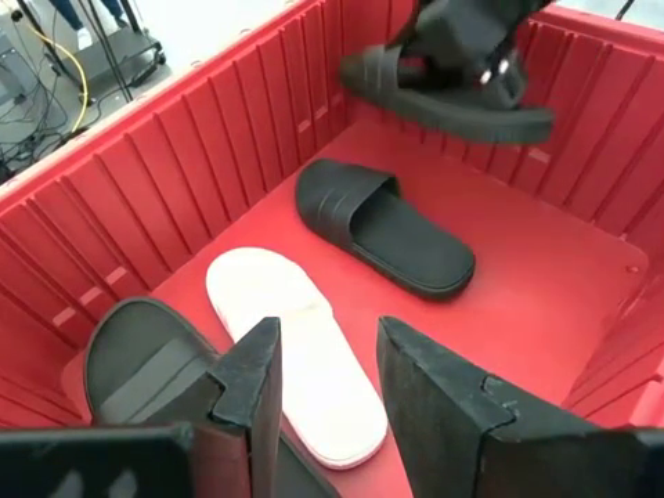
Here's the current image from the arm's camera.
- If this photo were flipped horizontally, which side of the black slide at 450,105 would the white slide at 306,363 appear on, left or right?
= right
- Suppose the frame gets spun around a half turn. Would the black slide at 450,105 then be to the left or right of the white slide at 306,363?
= left
